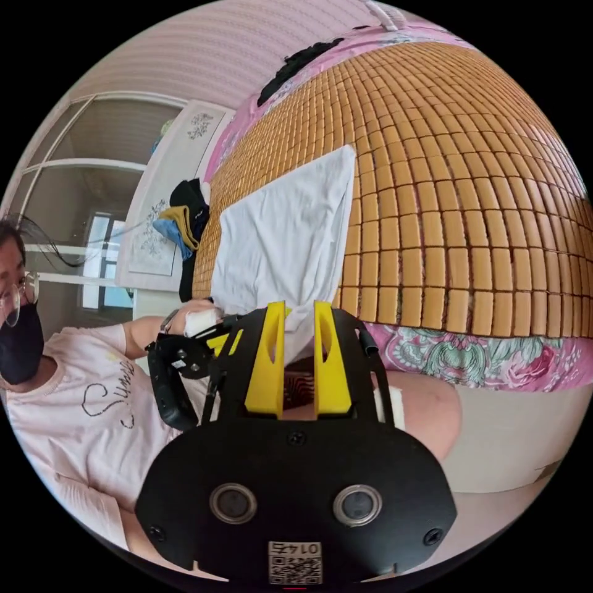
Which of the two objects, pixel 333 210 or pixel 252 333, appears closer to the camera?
pixel 252 333

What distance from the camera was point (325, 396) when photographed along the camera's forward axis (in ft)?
0.20

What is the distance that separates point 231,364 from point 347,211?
0.24 m

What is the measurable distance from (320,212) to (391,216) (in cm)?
11.4

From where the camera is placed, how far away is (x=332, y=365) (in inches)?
2.86

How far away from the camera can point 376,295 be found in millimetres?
193

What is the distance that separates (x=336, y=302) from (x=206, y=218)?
0.92m

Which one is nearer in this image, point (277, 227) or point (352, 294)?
point (352, 294)

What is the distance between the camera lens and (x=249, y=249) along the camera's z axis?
0.41 metres

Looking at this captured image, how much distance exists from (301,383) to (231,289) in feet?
1.09

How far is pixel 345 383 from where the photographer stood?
2.57 inches

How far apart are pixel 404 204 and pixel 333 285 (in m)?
0.14

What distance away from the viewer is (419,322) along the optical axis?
6.09 inches

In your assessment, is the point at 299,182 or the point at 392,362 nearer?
the point at 392,362

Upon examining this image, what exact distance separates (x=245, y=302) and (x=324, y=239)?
0.25m

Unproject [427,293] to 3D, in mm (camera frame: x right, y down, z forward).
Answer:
(135, -9, 151)

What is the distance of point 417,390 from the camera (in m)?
0.14

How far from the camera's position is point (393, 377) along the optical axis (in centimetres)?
17.4

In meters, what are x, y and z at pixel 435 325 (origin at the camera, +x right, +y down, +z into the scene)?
(0.141, 0.024, 0.142)

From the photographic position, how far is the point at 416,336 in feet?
0.53

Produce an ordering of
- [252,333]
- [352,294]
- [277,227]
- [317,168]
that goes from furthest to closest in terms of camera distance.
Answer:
[277,227]
[317,168]
[352,294]
[252,333]

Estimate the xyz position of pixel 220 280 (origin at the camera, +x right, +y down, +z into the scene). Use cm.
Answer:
(-25.0, -7.1, 52.4)

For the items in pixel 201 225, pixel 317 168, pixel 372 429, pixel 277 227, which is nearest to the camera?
pixel 372 429
